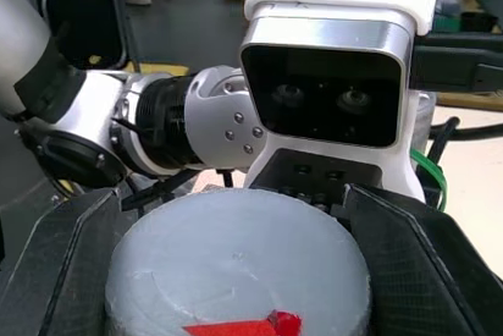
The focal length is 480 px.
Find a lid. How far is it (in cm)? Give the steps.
Position in the image: (227, 255)
Endpoints: (106, 301), (369, 301)
Size in pixels = 369 - 106 = 263 px
Real size ≈ 4.4 cm
Distance = focal length · real size / size in pixels = 480 · 4.4 / 263 = 8.0 cm
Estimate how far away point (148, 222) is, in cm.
9.7
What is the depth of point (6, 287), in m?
0.065
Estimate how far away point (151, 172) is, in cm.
30.6
